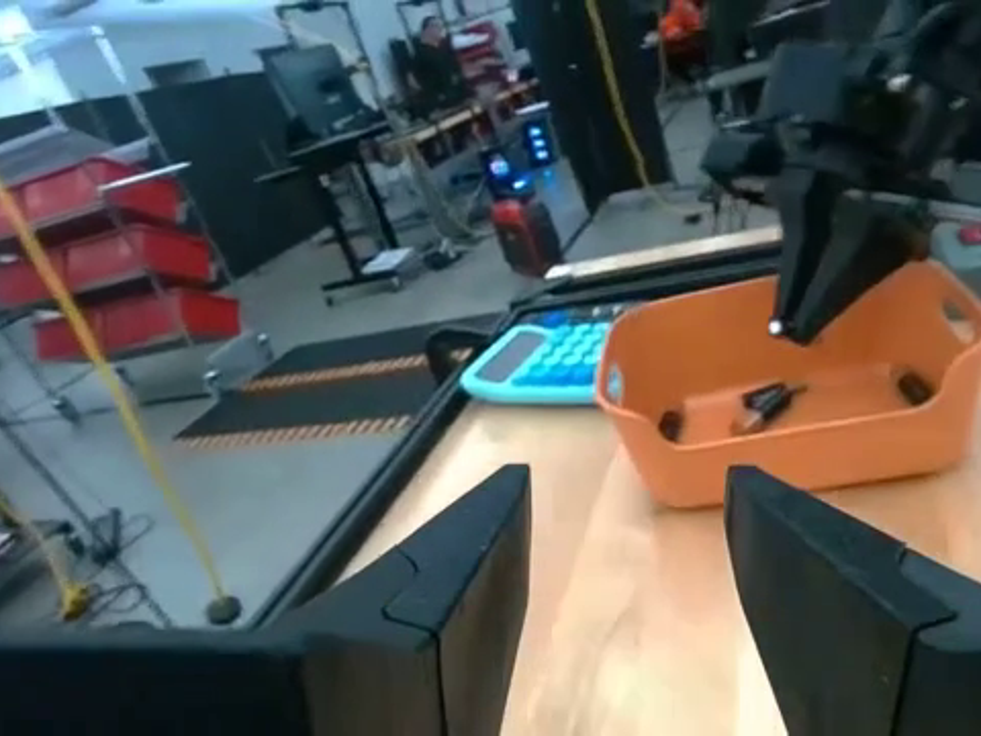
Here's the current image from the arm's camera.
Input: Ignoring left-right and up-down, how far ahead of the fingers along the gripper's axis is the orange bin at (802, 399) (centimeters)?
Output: 31.3
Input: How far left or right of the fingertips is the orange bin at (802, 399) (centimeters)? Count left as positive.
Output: -13.6
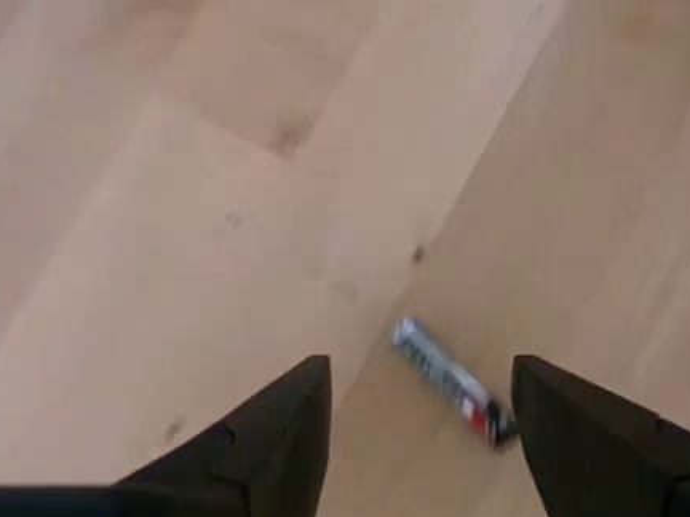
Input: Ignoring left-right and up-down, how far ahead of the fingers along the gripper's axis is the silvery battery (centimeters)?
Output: 3.9
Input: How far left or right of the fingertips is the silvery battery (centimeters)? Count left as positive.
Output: -0.9
